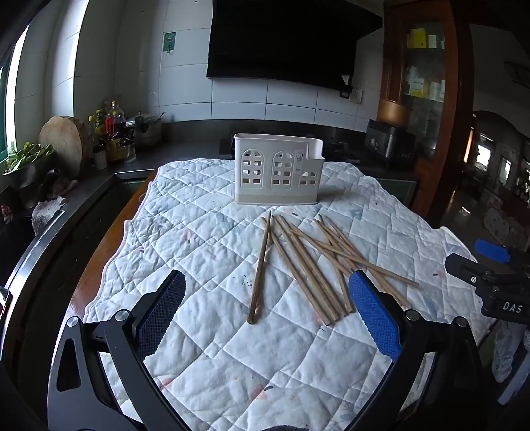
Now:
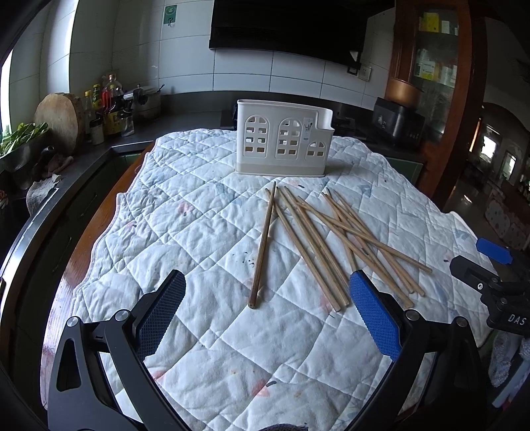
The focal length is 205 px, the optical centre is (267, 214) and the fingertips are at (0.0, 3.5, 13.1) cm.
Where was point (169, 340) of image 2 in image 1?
[177, 351]
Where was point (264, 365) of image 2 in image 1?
[262, 372]
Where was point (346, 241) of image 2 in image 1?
[336, 263]
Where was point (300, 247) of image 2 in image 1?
[293, 270]
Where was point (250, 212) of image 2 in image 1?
[248, 239]
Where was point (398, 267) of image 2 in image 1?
[386, 284]
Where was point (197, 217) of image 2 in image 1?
[200, 244]
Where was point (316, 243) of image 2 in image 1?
[308, 266]
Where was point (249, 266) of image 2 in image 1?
[247, 287]
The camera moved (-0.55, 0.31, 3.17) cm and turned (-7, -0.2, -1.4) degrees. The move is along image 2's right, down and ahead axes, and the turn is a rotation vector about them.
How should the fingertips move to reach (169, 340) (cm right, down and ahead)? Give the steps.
In image 1: (177, 351)
Lens distortion: too large to triangulate
Depth ≈ 14.8 cm
Right of the camera ≈ -9.1 cm
Down from the camera ≈ 11.7 cm
Offset = (right, down, depth) − fingertips = (-9.1, 11.7, 14.8) − (0.0, 3.5, 13.1) = (-9.1, 8.2, 1.7) cm
Between the fingers? no
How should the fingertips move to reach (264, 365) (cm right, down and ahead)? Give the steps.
In image 1: (262, 372)
Lens distortion: too large to triangulate
Depth ≈ 14.3 cm
Right of the camera ≈ -0.3 cm
Down from the camera ≈ 13.1 cm
Offset = (right, down, depth) − fingertips = (-0.3, 13.1, 14.3) − (0.0, 3.5, 13.1) = (-0.3, 9.6, 1.2) cm
Between the fingers? no
